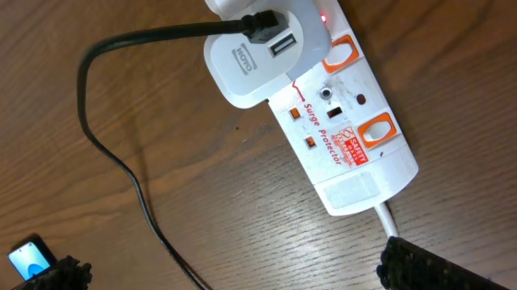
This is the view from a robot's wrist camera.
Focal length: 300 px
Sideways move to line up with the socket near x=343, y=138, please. About 8.1 cm right, I think.
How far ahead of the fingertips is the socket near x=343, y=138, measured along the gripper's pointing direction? About 11.5 cm along the axis.
